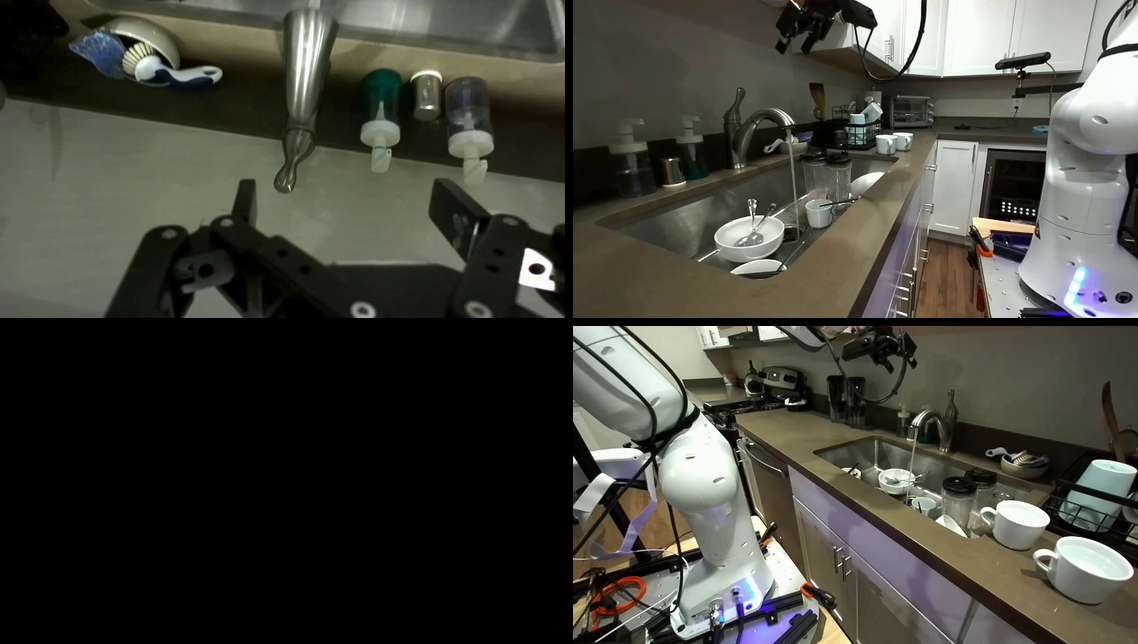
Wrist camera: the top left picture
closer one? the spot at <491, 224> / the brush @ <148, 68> the spot at <491, 224>
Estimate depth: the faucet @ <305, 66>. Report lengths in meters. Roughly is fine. 0.43m
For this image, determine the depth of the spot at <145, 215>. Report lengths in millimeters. 549mm
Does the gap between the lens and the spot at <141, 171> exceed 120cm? no
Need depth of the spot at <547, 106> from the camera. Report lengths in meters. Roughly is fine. 0.54m
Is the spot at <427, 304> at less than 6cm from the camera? no
